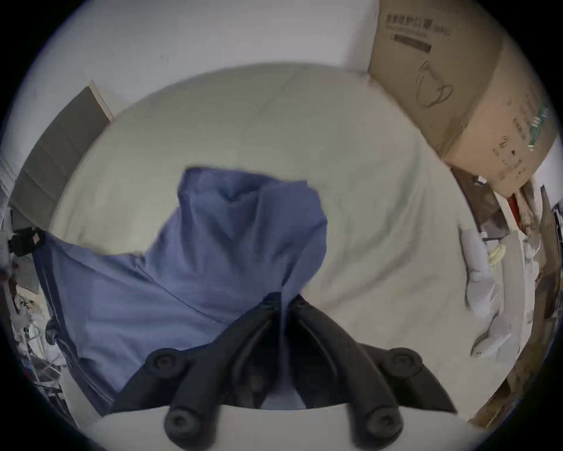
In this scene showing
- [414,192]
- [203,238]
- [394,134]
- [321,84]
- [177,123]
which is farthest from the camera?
[321,84]

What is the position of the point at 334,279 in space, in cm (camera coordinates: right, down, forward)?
(4.8, 4.9, 14.2)

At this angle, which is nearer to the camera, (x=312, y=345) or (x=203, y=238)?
(x=312, y=345)

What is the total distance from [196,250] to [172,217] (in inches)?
2.24

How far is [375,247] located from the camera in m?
0.152

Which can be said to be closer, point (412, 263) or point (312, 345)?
point (312, 345)

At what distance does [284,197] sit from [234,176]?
6.7 cm

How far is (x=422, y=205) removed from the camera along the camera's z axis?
0.171 metres

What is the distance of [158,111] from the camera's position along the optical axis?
364 mm

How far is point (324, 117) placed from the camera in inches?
9.88

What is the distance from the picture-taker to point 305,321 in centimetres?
7.7

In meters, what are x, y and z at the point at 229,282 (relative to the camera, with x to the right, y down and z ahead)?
(-0.048, 0.052, 0.142)

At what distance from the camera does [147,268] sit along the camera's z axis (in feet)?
0.485

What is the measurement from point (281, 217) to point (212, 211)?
76 millimetres

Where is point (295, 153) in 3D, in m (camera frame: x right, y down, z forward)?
(0.019, -0.096, 0.208)

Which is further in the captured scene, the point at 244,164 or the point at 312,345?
the point at 244,164

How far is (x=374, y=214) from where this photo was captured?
167 millimetres

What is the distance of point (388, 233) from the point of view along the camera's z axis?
0.158 metres

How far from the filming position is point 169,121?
0.303 metres

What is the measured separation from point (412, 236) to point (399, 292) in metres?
0.068

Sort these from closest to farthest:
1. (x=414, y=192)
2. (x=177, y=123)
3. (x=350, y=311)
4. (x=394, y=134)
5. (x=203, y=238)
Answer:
(x=350, y=311)
(x=203, y=238)
(x=414, y=192)
(x=394, y=134)
(x=177, y=123)

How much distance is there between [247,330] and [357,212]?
0.155 m

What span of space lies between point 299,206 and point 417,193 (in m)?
0.174
